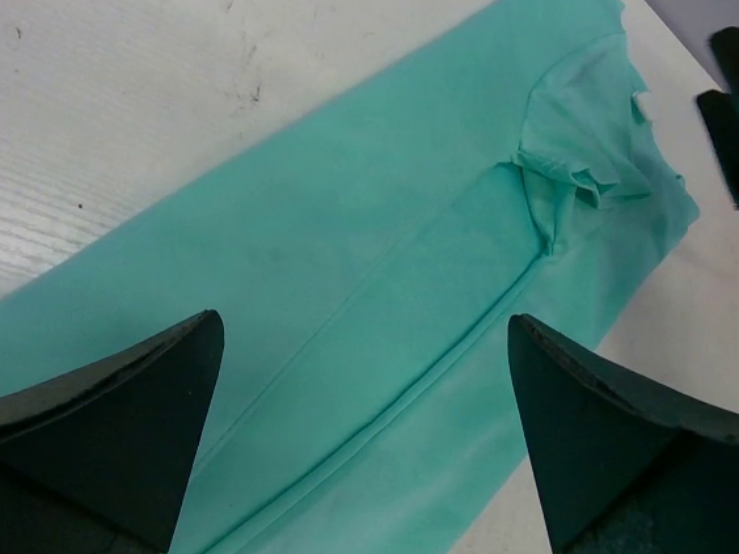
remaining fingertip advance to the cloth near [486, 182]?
about 0.178 meters
